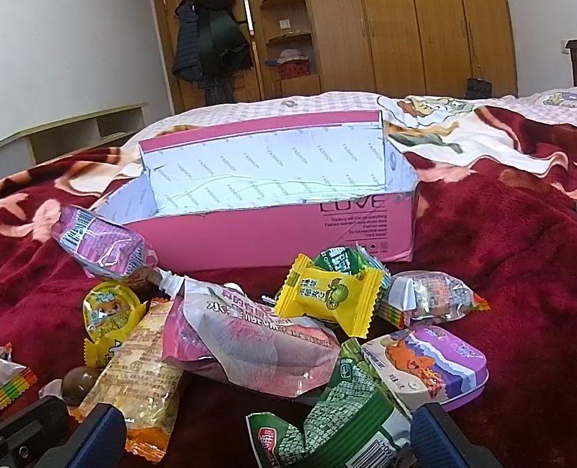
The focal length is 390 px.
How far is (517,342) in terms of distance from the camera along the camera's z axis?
0.15 m

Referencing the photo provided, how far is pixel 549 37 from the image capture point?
1.90 m

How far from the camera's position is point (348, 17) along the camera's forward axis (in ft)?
8.57

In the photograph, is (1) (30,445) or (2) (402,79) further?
(2) (402,79)

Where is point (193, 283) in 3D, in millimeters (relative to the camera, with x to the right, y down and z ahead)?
(-41, 21, 161)

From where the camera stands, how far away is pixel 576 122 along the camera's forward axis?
0.81m

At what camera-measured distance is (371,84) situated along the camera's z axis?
278.6 cm

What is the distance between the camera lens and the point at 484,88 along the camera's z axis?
2.55 m

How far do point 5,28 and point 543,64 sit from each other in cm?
329.5

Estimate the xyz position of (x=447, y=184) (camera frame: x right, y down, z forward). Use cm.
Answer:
(14.7, -5.1, 33.7)

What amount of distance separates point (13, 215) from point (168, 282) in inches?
16.80

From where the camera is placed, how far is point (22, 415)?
106 millimetres

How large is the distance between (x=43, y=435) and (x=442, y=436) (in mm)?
134

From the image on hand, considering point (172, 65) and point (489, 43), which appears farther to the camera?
point (172, 65)

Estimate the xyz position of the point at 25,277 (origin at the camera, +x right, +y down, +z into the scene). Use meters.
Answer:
(-0.257, 0.033, 0.313)

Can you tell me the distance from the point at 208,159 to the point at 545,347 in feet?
1.22

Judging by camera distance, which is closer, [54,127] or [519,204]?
[519,204]

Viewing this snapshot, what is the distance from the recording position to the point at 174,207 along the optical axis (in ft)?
1.48

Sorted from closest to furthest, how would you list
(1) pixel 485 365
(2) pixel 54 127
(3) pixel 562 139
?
1. (1) pixel 485 365
2. (3) pixel 562 139
3. (2) pixel 54 127

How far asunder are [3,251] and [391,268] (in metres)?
0.46

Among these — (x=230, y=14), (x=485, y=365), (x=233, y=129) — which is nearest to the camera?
(x=485, y=365)

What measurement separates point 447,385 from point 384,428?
0.04 m

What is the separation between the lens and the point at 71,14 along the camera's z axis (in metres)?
1.99
